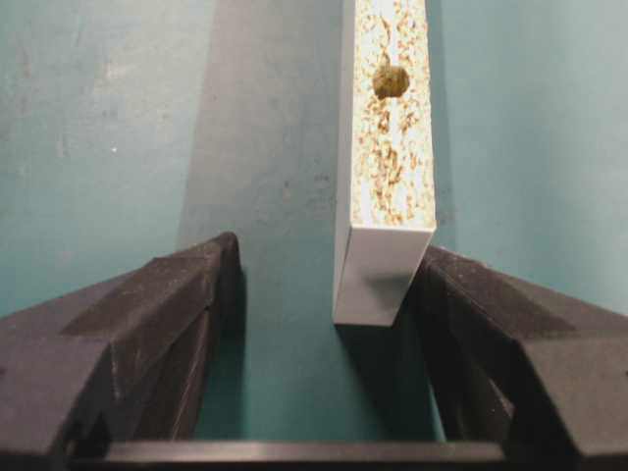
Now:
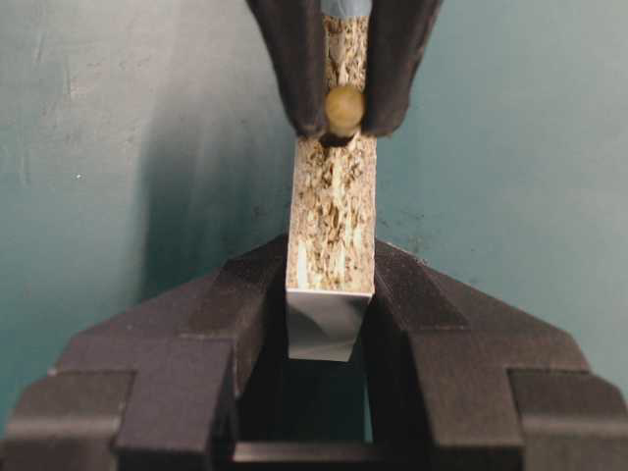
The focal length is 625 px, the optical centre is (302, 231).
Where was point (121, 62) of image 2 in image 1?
[156, 45]
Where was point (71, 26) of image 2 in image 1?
[107, 12]
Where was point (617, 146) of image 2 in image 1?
out of view
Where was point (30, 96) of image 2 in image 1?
[69, 76]
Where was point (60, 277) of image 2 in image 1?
[97, 244]
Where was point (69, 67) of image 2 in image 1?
[106, 50]
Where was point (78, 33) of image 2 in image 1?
[114, 19]
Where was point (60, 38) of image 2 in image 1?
[97, 24]
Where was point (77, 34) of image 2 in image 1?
[113, 20]
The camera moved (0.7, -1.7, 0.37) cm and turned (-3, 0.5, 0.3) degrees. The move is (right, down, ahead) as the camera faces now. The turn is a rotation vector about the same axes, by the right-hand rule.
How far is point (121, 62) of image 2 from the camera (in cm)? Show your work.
Same point in image 1: (156, 45)
Lens distortion: small
Corrected for the turn = (156, 45) rotated by (3, -0.5, -0.3) degrees = (147, 9)
Disparity in y = 9 − 62 = -53 px
Pixels from centre = 9 − 231 = -222 px
Depth = (focal length × move down − pixels from centre × move ahead) ÷ disparity = (625 × (-1.7) − (-222) × 0.37) ÷ (-53) = (-1062.5 − (-82.14)) ÷ (-53) = -980.36 ÷ (-53) = 18.5 cm
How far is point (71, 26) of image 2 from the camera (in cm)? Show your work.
Same point in image 1: (107, 12)
Lens distortion: small
Corrected for the turn = (107, 12) rotated by (3, -0.5, -0.3) degrees = (96, -25)
Disparity in y = -25 − 26 = -51 px
Pixels from centre = -25 − 231 = -256 px
Depth = (focal length × move down − pixels from centre × move ahead) ÷ disparity = (625 × (-1.7) − (-256) × 0.37) ÷ (-51) = (-1062.5 − (-94.72)) ÷ (-51) = -967.78 ÷ (-51) = 19.0 cm
